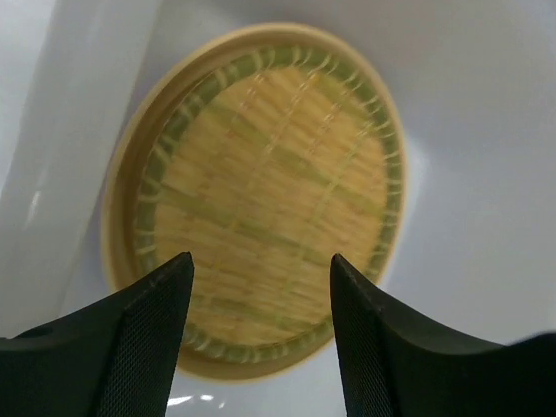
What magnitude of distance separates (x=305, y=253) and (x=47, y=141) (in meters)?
0.182

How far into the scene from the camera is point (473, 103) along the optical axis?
0.243m

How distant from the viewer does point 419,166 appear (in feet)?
1.067

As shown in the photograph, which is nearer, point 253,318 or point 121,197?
point 121,197

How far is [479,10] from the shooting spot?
0.551ft

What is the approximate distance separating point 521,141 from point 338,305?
21.4cm

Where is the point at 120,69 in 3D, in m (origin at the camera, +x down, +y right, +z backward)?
(-0.031, -0.035, -0.086)

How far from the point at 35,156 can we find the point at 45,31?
13.1 cm

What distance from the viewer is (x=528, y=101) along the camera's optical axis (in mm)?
224

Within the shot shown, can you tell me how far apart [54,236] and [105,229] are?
82mm

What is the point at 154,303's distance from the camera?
0.102 meters

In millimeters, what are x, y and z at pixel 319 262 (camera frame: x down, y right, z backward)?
(35, 27, -253)

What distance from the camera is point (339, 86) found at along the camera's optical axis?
221mm

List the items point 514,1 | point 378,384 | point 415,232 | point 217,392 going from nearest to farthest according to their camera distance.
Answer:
1. point 378,384
2. point 514,1
3. point 217,392
4. point 415,232

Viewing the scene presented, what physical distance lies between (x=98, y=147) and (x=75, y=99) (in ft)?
0.035

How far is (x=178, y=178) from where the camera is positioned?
7.09 inches

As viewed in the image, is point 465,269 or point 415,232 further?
point 415,232

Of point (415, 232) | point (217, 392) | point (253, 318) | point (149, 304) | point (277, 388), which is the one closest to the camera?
point (149, 304)

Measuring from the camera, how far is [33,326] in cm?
8.4

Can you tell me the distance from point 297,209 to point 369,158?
0.194 feet

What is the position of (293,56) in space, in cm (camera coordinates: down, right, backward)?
(-7.6, 0.8, -19.6)

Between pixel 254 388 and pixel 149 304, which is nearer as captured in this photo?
pixel 149 304

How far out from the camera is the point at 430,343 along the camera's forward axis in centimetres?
6.6
